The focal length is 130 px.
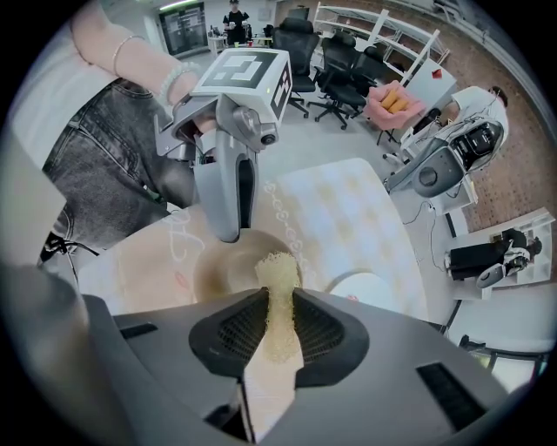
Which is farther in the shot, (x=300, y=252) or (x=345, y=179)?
(x=345, y=179)

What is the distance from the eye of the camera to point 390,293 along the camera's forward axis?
0.181 metres

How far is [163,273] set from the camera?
158 mm

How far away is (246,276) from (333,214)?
0.168m

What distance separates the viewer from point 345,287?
17.7 centimetres

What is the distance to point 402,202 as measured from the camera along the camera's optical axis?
135.1 centimetres

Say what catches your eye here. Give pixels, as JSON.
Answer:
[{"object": "bowl", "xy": [218, 272]}]

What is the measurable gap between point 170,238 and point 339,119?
2.406 metres

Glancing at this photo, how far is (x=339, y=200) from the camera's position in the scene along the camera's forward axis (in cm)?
22.5

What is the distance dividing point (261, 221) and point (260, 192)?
51 mm

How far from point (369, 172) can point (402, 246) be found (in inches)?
7.01

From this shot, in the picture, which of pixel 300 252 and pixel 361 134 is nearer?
pixel 300 252

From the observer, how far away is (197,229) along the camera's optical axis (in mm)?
182

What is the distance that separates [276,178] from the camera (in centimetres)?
22.2

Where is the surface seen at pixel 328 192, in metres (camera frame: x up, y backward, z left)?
(0.058, -0.226, -0.085)

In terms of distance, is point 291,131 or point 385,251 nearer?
point 385,251

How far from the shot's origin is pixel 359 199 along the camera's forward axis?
23.1cm

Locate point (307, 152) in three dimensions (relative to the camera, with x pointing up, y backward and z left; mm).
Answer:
(789, -1311, -286)
